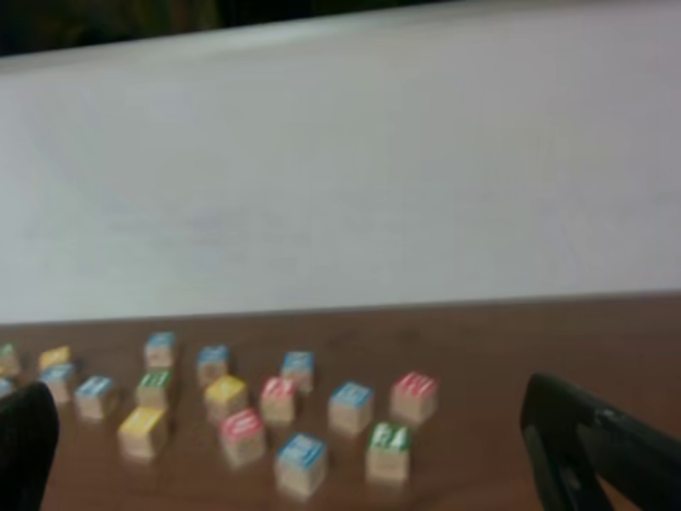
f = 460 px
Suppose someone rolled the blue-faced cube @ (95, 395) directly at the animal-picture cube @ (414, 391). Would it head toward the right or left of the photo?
Right.
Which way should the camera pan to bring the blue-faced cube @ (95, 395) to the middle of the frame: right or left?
Left.
